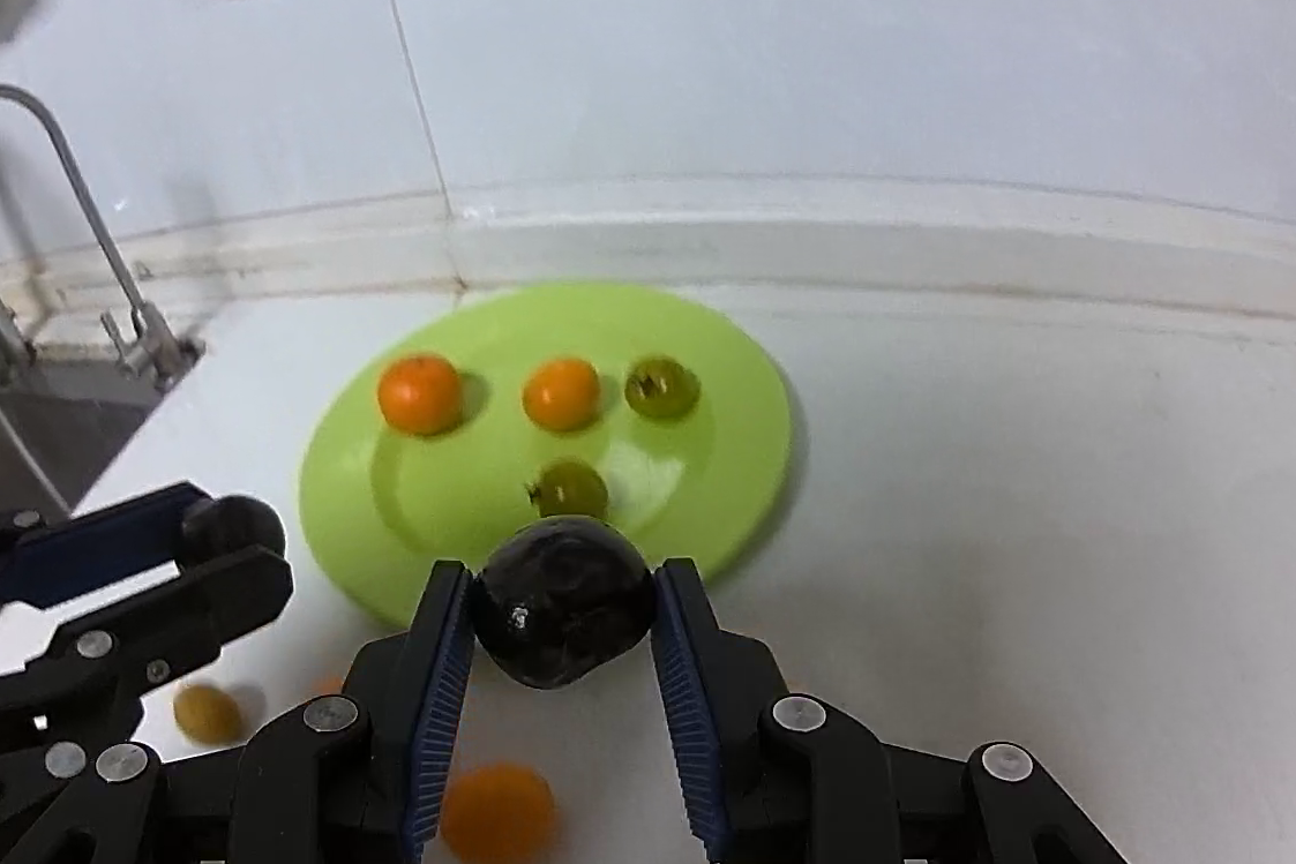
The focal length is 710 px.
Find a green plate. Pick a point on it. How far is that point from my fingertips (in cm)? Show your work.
Where the fingertips would meet: at (567, 583), depth ≈ 12.9 cm
Green plate: at (388, 503), depth ≈ 30.0 cm
Forward = object depth − fingertip depth = 30.0 − 12.9 = 17.1 cm
Right of the fingertips ≈ -7.6 cm
Down from the fingertips ≈ 1.4 cm
Straight-line distance = √(forward² + right² + down²) = √(17.1² + (-7.6)² + 1.4²) = 18.8 cm
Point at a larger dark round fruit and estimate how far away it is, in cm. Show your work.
Pixel: (567, 592)
Opposite edges: (481, 642), (640, 554)
Size in the image = √((640 − 481)² + (642 − 554)²) = 182 px
Real size ≈ 3.0 cm
Distance = focal length × real size / size in the image = 710 × 3.0 / 182 = 11.7 cm
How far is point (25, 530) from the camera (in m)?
0.125
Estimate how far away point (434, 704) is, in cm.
8.3
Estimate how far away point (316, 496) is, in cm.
29.6
